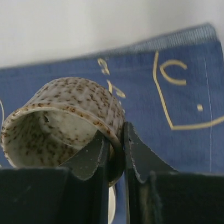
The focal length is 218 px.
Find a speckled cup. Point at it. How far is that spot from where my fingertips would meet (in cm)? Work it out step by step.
Where the fingertips would meet: pixel (118, 126), depth ≈ 14.9 cm
Speckled cup: pixel (58, 122), depth ≈ 15.3 cm
Forward = object depth − fingertip depth = 15.3 − 14.9 = 0.4 cm
Right of the fingertips ≈ -4.2 cm
Down from the fingertips ≈ -0.2 cm
Distance = √(forward² + right² + down²) = √(0.4² + (-4.2)² + (-0.2)²) = 4.2 cm
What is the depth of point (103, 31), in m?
0.311
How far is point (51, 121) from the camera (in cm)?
15.2
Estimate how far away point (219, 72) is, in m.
0.251
